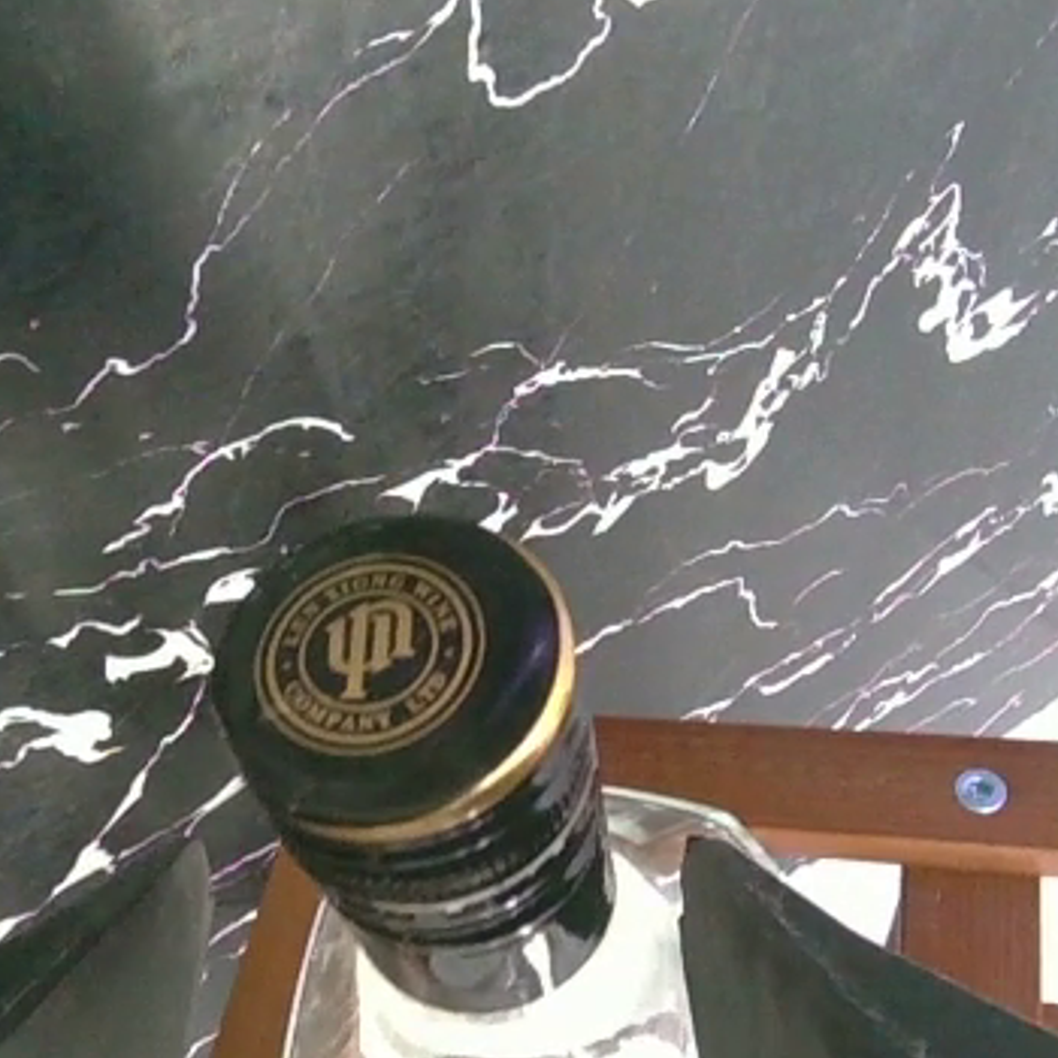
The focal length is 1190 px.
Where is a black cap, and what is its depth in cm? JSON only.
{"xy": [406, 733], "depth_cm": 8.7}
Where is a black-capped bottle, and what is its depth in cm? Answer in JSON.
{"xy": [515, 959], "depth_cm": 11.4}
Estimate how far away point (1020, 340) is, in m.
0.27
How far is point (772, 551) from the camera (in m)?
0.28
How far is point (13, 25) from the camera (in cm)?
11.8
